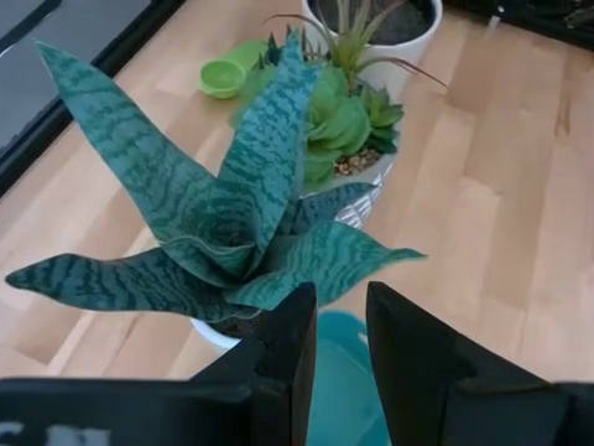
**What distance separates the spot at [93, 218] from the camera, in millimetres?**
~403 millimetres

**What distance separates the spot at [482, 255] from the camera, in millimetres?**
~414 millimetres

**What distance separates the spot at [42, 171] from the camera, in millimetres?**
~424 millimetres

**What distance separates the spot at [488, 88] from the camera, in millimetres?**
~536 millimetres

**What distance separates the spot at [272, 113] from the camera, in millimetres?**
~204 millimetres

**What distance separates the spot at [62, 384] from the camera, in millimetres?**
~35 millimetres

